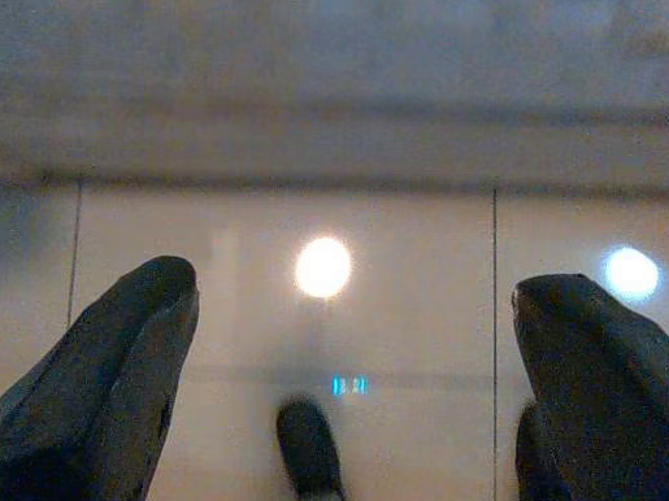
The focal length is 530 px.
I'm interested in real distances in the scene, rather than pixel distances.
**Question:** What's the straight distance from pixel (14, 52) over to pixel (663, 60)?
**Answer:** 0.43 m

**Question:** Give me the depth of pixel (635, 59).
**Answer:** 0.35 m

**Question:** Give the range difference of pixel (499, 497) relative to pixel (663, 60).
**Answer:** 0.33 m

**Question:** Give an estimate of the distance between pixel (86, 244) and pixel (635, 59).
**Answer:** 0.64 m

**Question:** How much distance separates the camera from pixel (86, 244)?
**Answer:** 0.70 m

